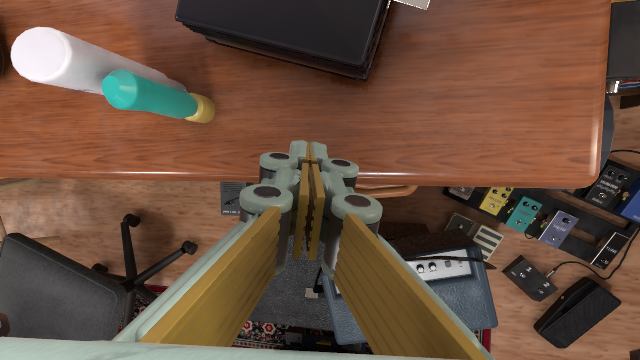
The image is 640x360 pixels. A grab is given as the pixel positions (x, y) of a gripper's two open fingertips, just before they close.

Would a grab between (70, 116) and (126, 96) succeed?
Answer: No

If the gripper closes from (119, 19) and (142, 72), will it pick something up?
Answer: No

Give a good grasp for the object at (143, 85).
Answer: [[134, 122], [145, 64]]

